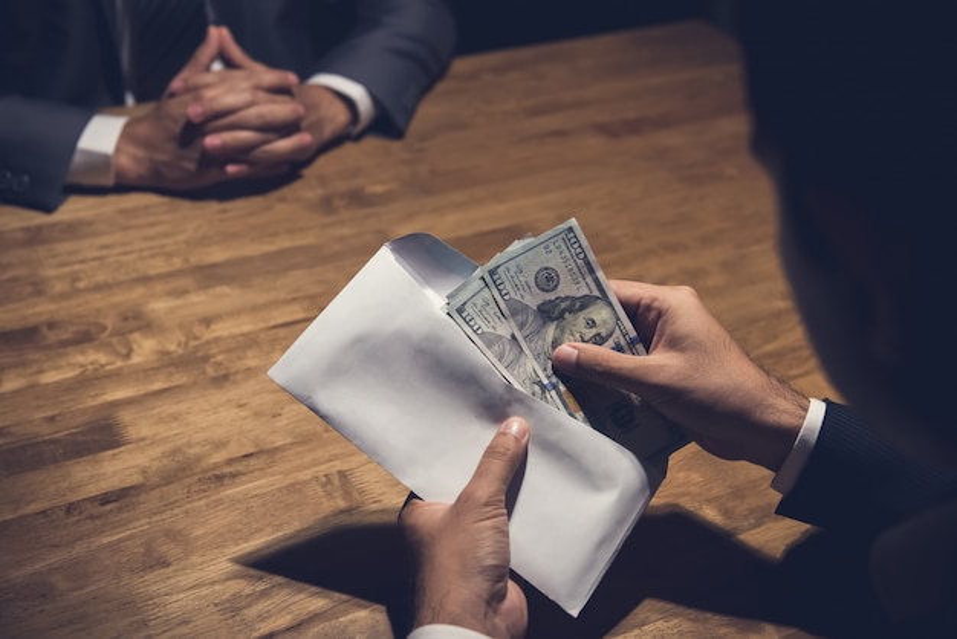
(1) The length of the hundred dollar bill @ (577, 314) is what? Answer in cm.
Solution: approx. 15.7 centimetres
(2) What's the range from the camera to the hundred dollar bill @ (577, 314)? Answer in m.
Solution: approx. 1.024 metres
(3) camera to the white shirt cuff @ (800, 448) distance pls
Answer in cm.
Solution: approx. 103.5 centimetres
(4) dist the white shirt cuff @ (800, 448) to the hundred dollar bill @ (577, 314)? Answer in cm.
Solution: approx. 16.4 centimetres
